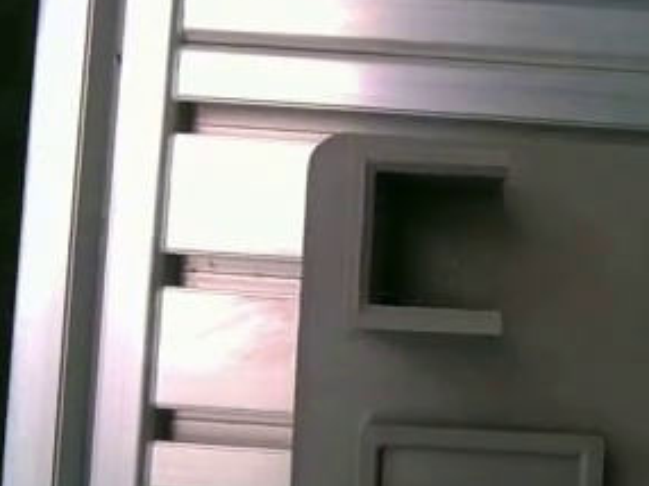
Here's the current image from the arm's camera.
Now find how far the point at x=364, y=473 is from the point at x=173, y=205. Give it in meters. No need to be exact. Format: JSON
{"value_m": 0.09}
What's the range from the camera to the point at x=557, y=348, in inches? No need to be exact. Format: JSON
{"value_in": 9}
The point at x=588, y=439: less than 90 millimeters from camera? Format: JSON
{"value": false}
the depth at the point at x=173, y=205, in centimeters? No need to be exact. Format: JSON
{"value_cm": 24}
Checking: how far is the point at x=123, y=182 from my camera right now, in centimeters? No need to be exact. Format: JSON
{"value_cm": 24}
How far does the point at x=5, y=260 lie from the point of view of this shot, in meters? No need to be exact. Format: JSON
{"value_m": 1.12}
